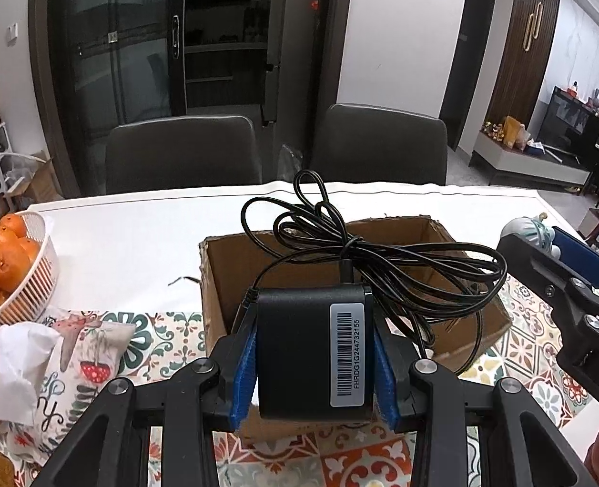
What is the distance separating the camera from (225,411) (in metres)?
0.07

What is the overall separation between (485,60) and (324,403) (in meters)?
3.12

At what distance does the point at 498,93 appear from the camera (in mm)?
1976

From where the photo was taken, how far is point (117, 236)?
0.45 meters

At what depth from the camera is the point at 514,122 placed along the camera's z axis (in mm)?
1900

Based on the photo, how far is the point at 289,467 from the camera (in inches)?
9.00

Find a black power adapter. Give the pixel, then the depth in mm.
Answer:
(312,352), 96 mm

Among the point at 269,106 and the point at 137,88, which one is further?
the point at 269,106

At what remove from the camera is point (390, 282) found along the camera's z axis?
0.12m

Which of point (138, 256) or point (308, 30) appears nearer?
point (138, 256)

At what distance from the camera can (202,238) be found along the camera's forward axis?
46.1 centimetres

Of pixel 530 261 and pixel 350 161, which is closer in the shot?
pixel 530 261

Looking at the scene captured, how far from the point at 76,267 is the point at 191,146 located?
0.34 m

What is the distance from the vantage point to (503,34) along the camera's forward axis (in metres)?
1.60

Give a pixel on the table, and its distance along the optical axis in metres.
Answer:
(136, 238), 0.449 metres

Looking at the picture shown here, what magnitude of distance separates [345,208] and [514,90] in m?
2.77

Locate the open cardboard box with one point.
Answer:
(217, 290)

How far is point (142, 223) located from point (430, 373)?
525 millimetres

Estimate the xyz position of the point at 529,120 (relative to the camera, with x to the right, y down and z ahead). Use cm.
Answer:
(239.5, -128.5, 216.7)

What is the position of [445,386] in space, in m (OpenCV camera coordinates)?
(0.039, 0.039, 0.065)
